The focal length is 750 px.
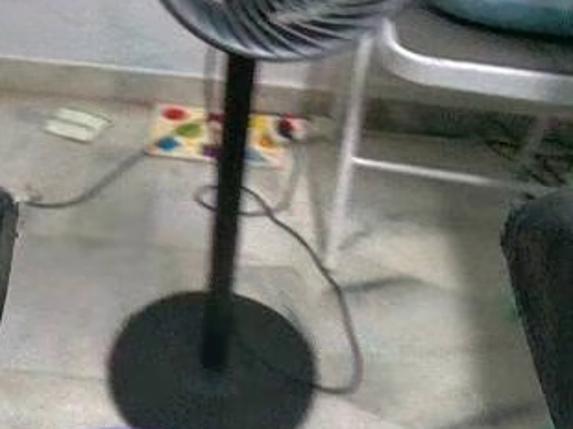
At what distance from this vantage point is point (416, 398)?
41.82 inches

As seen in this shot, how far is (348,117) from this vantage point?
120.2 centimetres

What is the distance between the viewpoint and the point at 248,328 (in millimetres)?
1081

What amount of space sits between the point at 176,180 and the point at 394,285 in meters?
0.43

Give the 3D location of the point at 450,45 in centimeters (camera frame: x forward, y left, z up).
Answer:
(109.0, -23.0, 24.1)

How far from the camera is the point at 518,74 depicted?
1.05m

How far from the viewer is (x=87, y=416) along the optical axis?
95.0 cm

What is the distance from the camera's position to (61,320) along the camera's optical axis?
1.07 metres

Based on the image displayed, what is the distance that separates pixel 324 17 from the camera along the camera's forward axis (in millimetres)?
632

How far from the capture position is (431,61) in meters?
1.04

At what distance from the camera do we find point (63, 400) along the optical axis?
96.4 cm

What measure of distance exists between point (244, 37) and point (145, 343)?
0.54m

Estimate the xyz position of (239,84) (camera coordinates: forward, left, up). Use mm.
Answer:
(766, 49, 133)

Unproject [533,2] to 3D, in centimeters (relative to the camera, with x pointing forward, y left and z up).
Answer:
(112.4, -35.7, 30.9)
